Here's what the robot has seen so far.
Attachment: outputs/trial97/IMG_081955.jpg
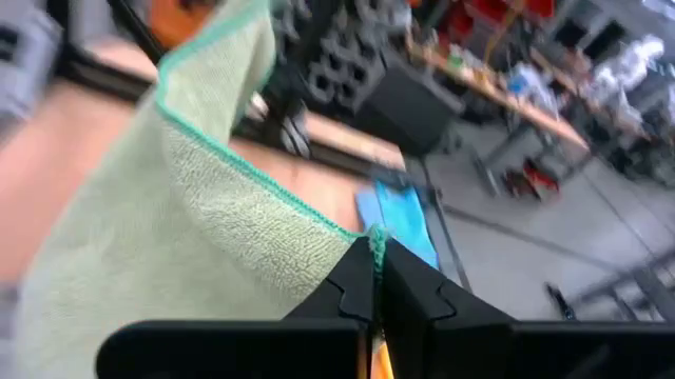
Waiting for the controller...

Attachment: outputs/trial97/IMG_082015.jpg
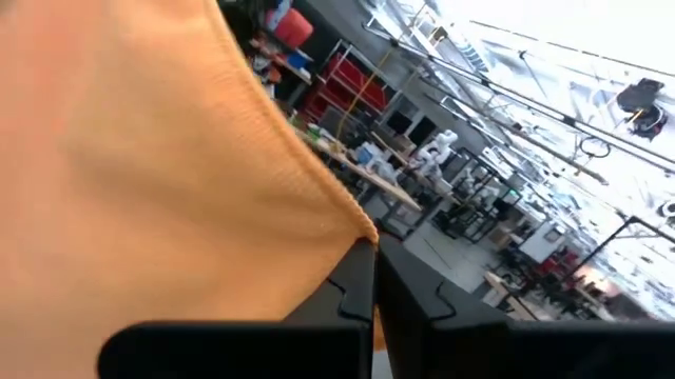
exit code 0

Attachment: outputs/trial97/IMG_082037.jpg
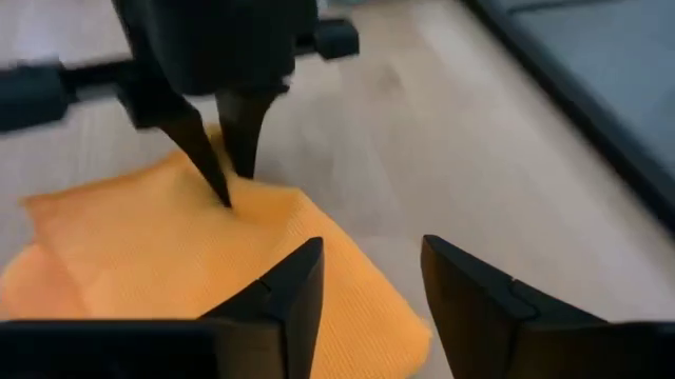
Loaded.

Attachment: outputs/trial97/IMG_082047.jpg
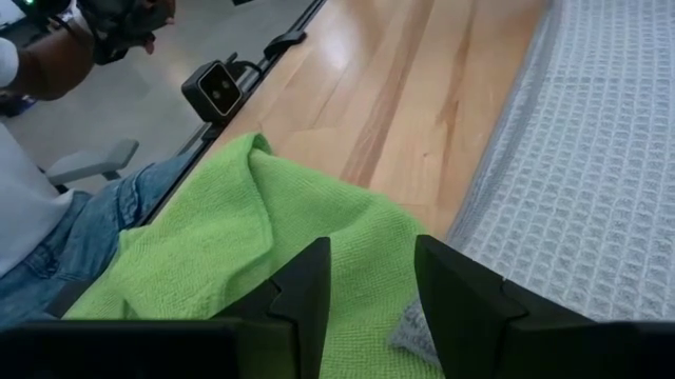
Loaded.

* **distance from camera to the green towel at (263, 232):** 19 cm.
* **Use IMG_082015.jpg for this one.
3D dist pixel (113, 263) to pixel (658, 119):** 478 cm.
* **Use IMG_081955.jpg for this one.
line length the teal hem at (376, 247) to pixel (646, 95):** 507 cm.
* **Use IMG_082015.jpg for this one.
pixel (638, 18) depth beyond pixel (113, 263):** 290 cm.
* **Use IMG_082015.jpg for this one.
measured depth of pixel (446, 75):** 494 cm.
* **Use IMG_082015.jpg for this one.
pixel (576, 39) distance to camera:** 357 cm.
